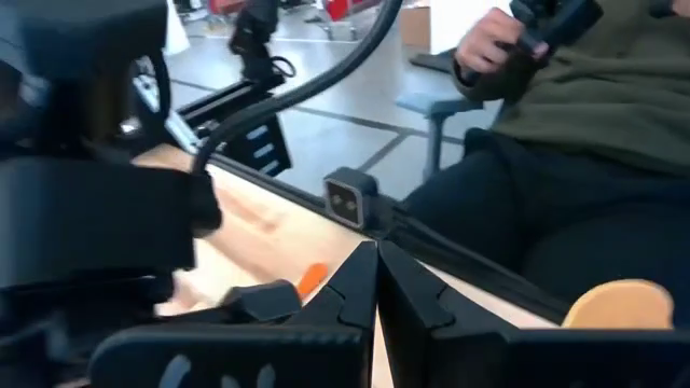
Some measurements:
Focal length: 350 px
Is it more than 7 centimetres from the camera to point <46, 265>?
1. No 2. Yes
2
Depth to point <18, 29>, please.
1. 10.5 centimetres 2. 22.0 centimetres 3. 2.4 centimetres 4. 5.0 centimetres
1
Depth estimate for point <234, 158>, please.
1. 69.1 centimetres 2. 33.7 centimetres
1
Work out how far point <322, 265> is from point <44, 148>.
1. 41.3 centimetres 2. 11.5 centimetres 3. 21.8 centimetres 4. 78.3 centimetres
3
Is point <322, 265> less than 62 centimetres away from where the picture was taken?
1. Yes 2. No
1
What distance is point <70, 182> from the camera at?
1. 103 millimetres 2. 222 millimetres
1
